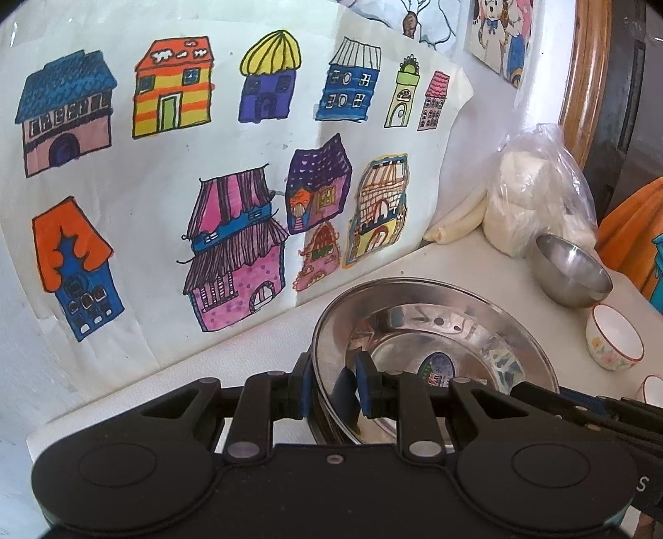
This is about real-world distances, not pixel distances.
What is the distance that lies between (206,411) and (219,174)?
127 mm

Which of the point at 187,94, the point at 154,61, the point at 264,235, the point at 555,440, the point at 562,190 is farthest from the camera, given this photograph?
the point at 562,190

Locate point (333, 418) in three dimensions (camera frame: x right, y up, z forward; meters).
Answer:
(0.000, -0.057, 0.124)

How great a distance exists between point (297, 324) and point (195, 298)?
0.085m

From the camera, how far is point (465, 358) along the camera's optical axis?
19.5 cm

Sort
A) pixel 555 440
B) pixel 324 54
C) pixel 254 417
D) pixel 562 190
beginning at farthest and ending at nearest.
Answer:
pixel 562 190 → pixel 324 54 → pixel 254 417 → pixel 555 440

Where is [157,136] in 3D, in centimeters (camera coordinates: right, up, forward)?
(-8.3, 7.0, 11.6)

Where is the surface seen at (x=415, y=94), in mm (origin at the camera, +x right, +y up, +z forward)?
(70, 164, 224)

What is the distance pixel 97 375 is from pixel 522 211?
18.38 inches

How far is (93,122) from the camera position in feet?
0.292

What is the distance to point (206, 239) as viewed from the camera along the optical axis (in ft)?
0.559

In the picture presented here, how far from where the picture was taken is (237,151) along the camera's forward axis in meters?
0.153

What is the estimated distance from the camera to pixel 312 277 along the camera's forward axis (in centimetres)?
25.6

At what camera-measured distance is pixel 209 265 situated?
18.2 centimetres

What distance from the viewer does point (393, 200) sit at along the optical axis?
284mm

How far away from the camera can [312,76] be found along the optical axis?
0.497 ft

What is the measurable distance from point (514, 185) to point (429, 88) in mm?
183

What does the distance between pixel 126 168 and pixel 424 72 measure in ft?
0.790

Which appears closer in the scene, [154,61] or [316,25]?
[154,61]

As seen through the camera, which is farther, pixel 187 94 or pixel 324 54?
pixel 324 54

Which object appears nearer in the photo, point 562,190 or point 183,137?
point 183,137

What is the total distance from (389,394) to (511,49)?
0.488 meters

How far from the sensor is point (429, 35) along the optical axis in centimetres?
19.0
